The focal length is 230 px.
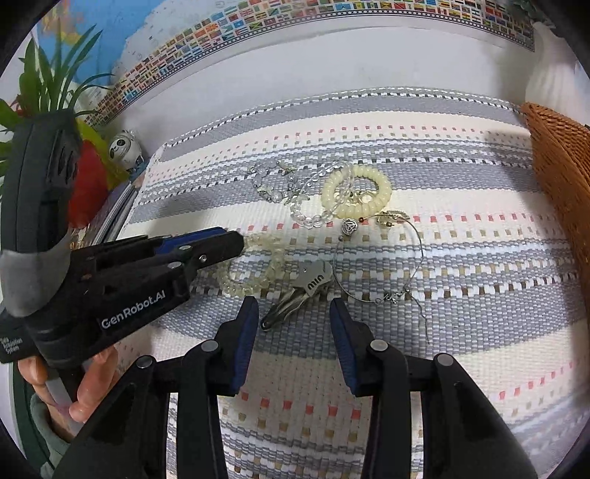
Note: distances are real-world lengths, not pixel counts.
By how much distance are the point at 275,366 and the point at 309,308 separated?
4.1cm

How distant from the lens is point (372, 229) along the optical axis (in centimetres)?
14.9

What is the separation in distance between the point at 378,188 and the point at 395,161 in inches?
1.66

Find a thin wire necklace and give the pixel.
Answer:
(398, 265)

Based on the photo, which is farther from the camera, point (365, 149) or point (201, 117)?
point (201, 117)

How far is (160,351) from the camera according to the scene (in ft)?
0.476

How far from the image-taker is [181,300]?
9.4cm

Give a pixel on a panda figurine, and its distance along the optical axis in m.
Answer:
(124, 149), 0.329 m

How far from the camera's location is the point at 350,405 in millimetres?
96

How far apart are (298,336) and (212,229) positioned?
0.100m

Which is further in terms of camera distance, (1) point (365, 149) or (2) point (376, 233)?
(1) point (365, 149)

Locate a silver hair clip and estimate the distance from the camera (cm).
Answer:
(302,291), 13.4 cm

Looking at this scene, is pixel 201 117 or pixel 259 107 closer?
pixel 259 107

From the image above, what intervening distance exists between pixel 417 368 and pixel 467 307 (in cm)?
6.8

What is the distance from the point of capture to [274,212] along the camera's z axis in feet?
0.606

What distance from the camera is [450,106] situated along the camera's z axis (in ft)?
0.630

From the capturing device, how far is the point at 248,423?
0.335ft

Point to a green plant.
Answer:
(44,84)

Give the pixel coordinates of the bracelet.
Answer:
(258, 265)

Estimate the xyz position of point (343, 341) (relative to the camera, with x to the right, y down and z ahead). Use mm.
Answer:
(21, 41, 89)

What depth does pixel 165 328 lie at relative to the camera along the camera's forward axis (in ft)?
0.511

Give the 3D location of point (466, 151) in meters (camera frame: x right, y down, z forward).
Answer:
(0.167, -0.091, 0.159)
